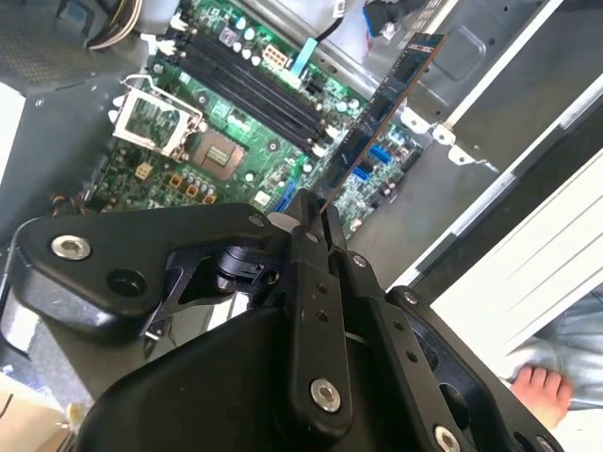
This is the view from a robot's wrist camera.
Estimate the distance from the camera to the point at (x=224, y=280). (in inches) 4.2 inches
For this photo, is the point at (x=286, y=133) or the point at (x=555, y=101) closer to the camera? the point at (x=555, y=101)
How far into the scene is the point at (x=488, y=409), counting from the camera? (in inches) 3.3 inches
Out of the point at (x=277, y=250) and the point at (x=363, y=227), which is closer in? the point at (x=277, y=250)
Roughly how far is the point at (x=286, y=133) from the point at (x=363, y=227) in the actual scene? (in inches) 4.9 inches
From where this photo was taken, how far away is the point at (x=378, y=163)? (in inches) 14.1 inches
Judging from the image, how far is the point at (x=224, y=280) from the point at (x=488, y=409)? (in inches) 2.9 inches
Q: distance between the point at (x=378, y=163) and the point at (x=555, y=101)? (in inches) 6.0 inches
